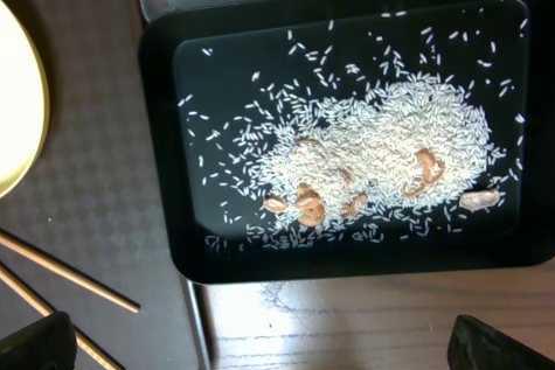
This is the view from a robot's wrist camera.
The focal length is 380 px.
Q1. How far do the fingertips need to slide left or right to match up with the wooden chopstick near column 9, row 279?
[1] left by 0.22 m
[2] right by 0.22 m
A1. 1

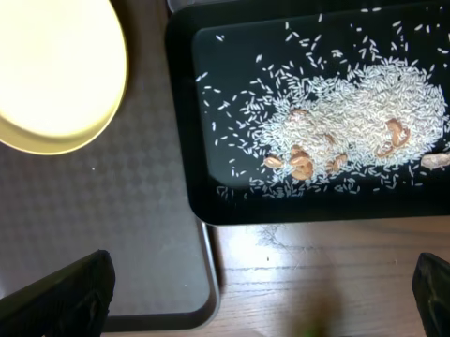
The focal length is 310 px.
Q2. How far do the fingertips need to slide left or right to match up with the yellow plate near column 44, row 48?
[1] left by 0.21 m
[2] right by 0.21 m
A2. 1

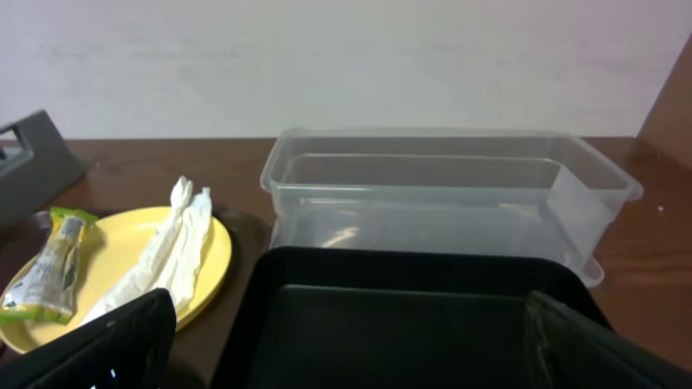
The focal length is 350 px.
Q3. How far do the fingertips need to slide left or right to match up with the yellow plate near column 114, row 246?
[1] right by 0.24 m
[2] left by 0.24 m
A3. 2

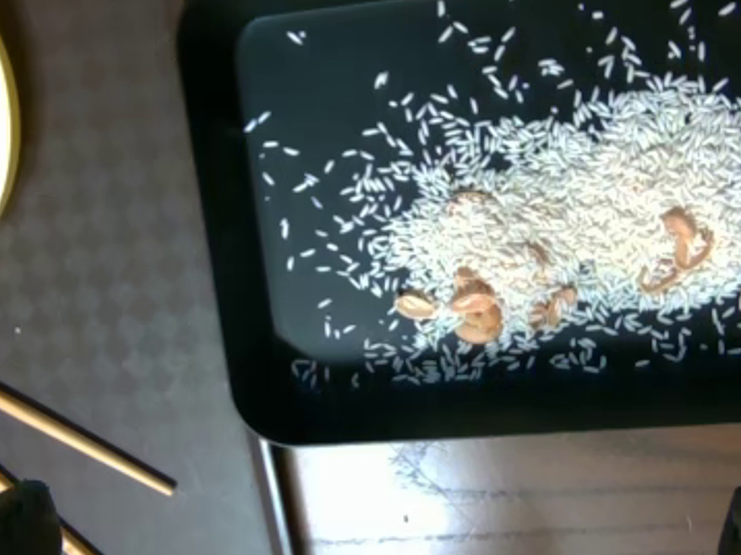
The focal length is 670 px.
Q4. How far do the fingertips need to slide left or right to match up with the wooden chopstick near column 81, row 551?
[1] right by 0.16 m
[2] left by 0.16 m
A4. 2

